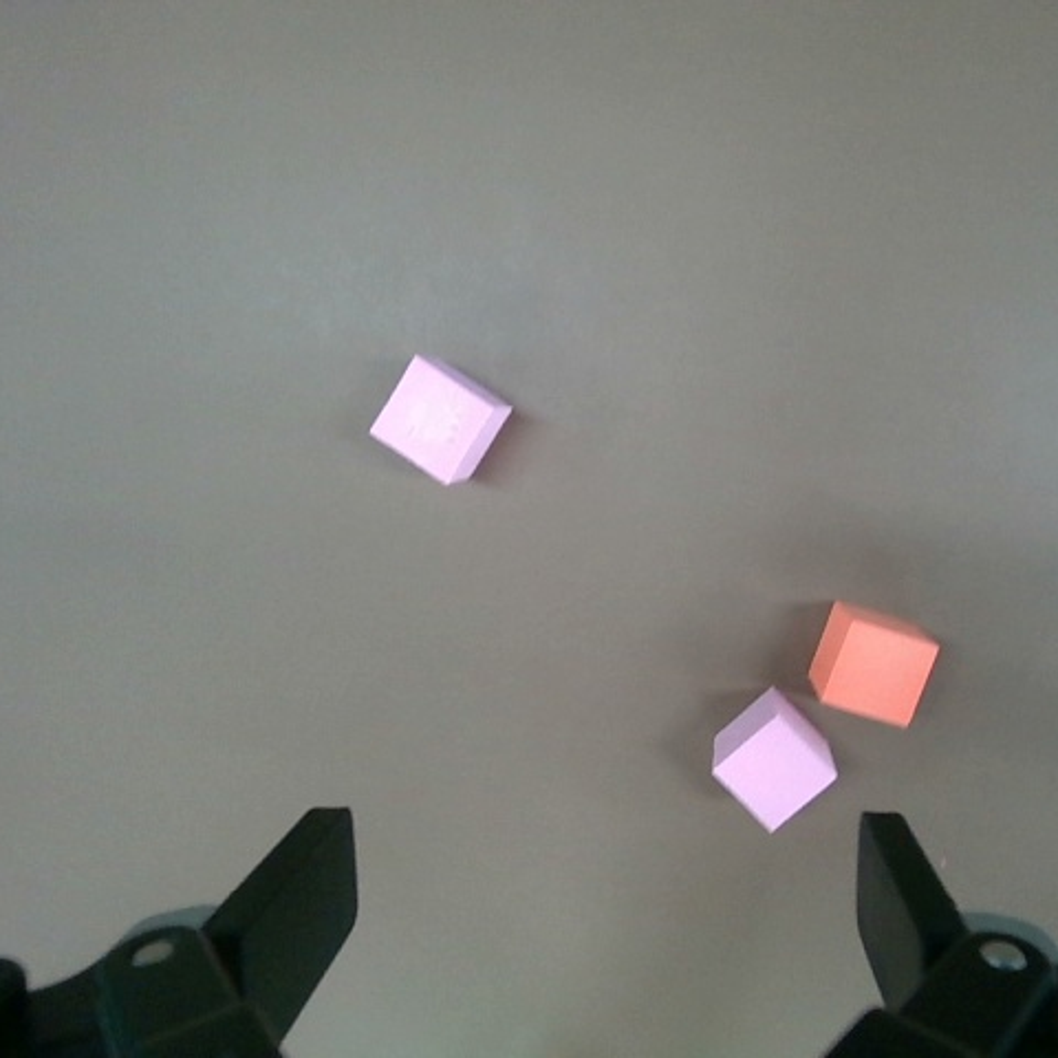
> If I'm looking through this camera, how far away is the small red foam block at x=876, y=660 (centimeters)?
Roughly 56.8 centimeters from the viewpoint.
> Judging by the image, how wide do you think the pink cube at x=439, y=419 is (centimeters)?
Looks like 7.0 centimeters.
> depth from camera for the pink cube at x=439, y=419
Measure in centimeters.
About 56.0 centimeters.
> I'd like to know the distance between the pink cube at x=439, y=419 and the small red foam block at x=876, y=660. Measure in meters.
Approximately 0.329 meters.
